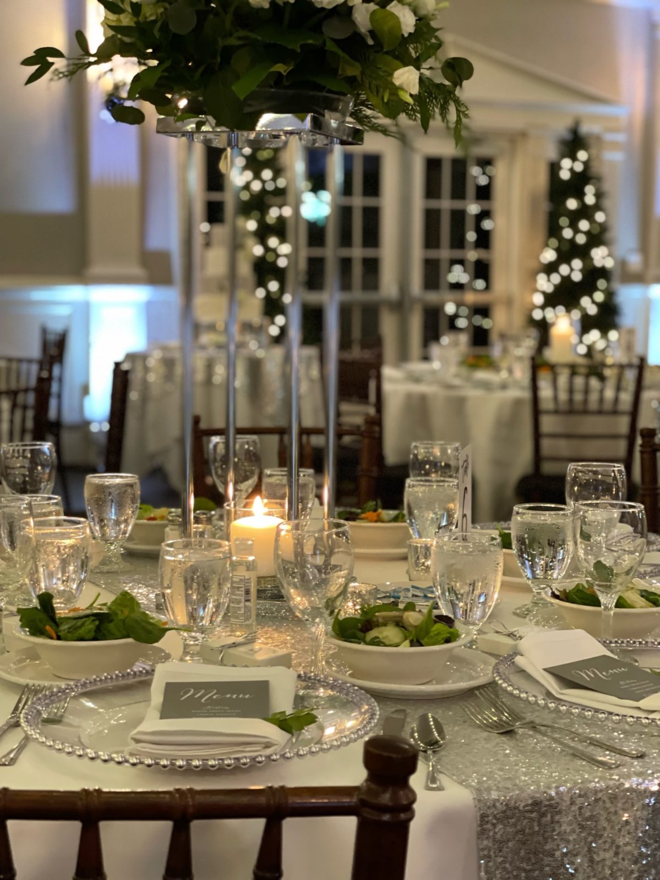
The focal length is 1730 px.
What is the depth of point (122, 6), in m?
2.02
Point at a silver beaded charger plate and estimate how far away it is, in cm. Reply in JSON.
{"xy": [131, 702], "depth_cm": 174.8}
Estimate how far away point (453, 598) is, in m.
1.89
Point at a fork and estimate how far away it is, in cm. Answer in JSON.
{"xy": [532, 722], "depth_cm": 174.2}
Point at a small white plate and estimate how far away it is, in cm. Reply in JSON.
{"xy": [450, 686], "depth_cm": 180.0}
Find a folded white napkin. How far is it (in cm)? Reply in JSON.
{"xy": [212, 728], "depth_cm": 160.6}
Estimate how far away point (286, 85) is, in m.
2.04
